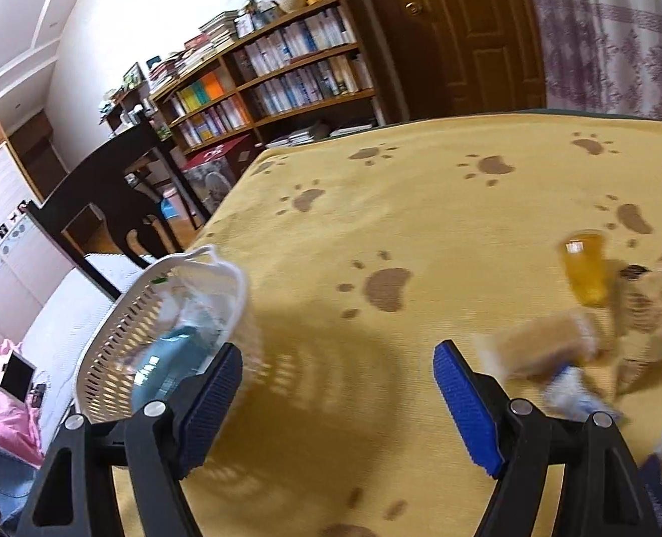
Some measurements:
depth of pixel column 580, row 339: 5.4 inches.
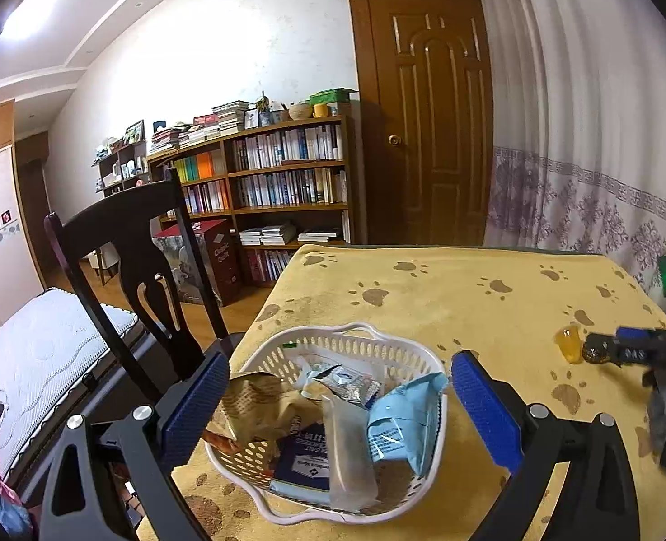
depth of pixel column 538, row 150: 38.3 inches.
